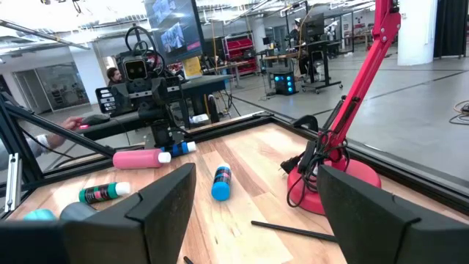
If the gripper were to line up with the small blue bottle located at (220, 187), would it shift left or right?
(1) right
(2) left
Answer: 2
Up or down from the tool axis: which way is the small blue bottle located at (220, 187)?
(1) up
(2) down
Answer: 2
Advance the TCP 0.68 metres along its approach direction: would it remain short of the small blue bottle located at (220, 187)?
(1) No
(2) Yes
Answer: 1
